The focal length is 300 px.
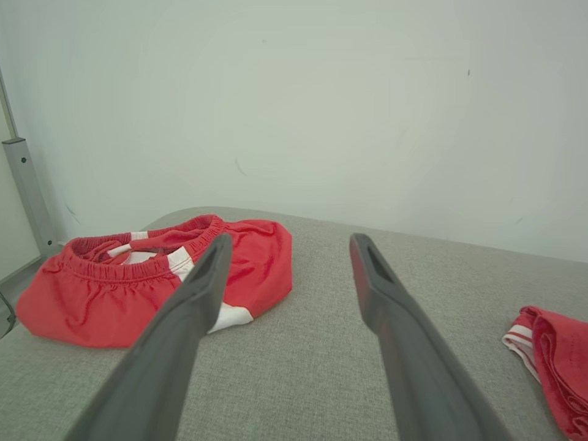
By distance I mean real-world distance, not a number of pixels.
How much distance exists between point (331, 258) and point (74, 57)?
61.2 cm

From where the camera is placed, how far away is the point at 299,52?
480mm

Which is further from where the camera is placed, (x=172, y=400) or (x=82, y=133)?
(x=82, y=133)

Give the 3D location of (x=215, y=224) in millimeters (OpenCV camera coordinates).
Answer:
(-78, 4, 296)

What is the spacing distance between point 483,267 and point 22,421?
43.7cm

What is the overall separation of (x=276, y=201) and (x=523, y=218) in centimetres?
45.5

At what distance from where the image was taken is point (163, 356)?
63mm

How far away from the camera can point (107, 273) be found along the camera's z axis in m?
0.246

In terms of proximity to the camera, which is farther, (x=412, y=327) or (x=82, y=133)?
(x=82, y=133)

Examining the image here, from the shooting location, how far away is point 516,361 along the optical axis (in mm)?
229

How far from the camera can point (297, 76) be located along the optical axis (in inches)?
19.53

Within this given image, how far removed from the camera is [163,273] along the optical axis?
9.99 inches

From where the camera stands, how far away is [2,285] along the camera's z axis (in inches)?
24.68

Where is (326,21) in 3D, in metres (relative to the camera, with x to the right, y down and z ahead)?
(0.052, -0.313, 0.455)

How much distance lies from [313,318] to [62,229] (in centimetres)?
76.7

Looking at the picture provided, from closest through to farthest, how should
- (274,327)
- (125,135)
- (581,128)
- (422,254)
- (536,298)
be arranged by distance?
1. (274,327)
2. (536,298)
3. (422,254)
4. (581,128)
5. (125,135)

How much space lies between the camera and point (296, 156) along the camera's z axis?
0.554m
